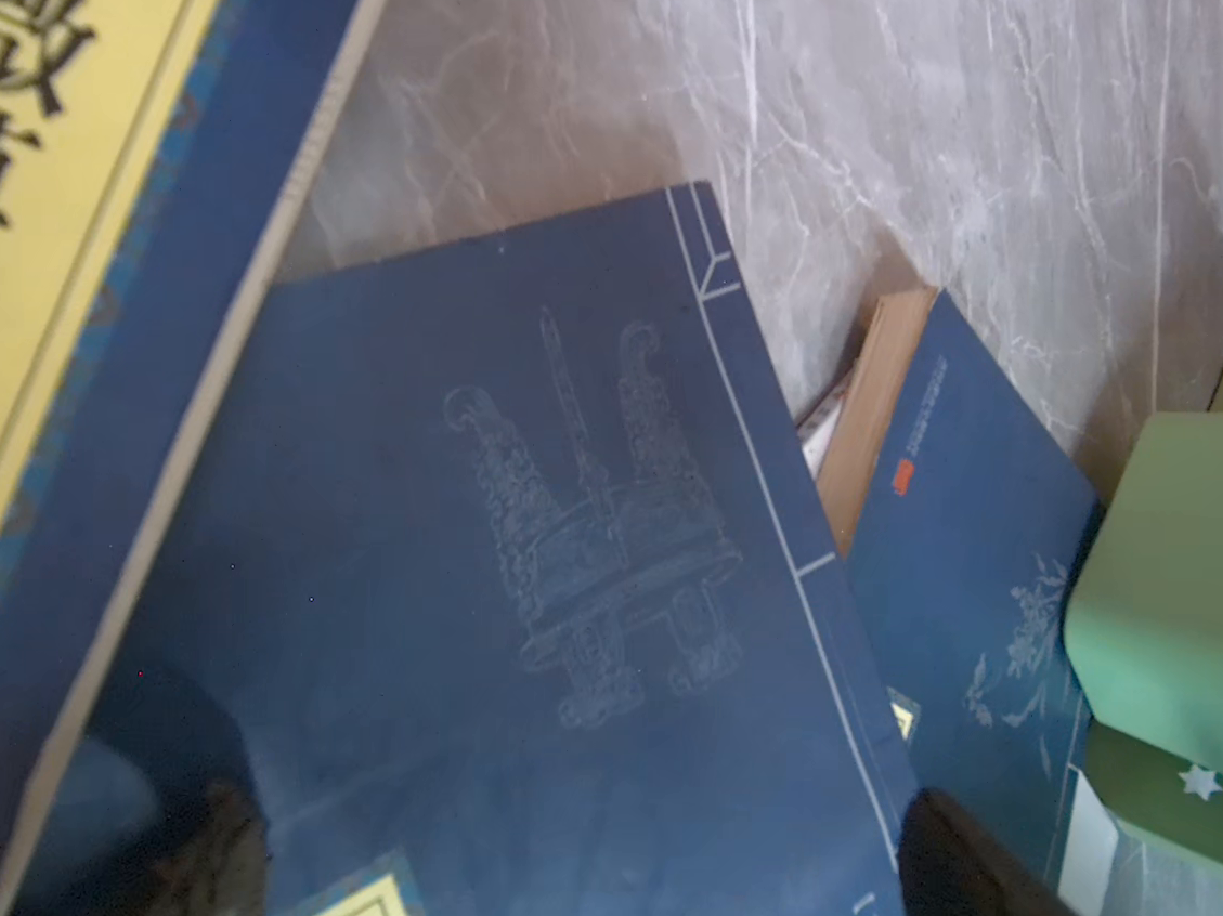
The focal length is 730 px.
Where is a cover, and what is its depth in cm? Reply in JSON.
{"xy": [501, 591], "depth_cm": 10.9}
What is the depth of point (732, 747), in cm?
12.4
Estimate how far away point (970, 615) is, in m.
0.17
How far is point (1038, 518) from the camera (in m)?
0.19
